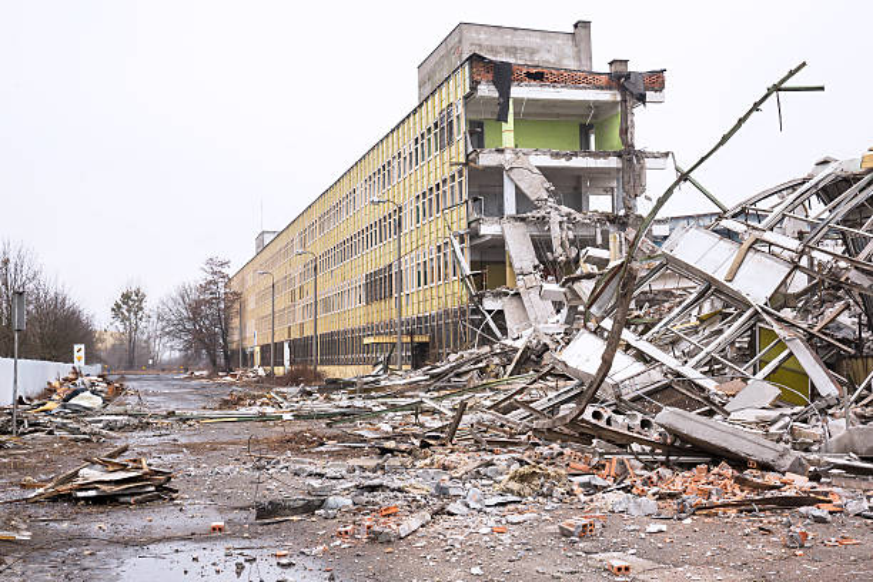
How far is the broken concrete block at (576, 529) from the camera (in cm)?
758.2
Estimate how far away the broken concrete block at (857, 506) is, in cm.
800.0
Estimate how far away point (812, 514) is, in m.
7.770
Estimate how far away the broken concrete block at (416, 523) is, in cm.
792.2
